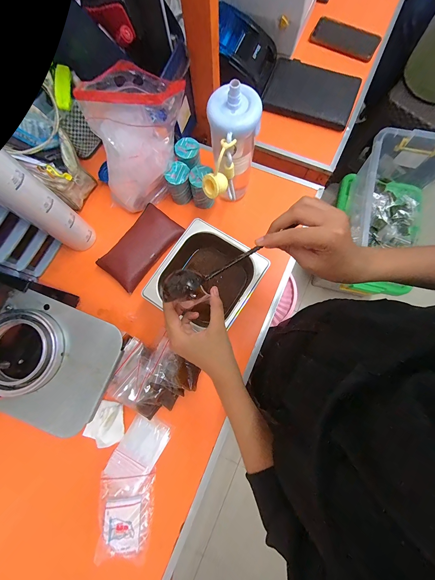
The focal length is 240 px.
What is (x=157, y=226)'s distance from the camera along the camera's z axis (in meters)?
0.524

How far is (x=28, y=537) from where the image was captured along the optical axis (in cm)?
83.4

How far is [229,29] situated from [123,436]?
2.854ft

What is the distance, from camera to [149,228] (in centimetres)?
52.2

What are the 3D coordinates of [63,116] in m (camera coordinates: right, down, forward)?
(-0.299, -0.337, 0.471)

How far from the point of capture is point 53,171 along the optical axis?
0.471 metres

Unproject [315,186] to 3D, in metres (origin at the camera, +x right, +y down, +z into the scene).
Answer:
(0.222, -0.235, 0.552)

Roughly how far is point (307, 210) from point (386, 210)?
1.049 meters

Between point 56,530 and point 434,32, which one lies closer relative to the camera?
point 434,32

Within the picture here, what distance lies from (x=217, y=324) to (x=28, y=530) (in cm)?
117.3

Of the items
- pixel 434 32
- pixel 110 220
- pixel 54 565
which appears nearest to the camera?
pixel 110 220

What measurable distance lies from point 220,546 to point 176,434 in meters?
1.322

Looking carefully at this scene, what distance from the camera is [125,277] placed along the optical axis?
505mm

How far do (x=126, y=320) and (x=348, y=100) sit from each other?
2.340 ft

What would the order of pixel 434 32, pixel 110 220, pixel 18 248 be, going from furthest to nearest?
pixel 434 32, pixel 110 220, pixel 18 248

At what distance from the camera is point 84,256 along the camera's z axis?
1.836 ft

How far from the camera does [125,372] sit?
432 millimetres

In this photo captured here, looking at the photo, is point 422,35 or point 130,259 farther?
point 422,35

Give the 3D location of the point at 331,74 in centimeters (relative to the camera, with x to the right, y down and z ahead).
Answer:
(27.1, -51.4, 57.9)

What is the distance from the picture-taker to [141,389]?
0.439 meters

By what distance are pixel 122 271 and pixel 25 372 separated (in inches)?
9.46

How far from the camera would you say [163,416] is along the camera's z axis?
465 mm

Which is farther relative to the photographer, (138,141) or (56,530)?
(56,530)
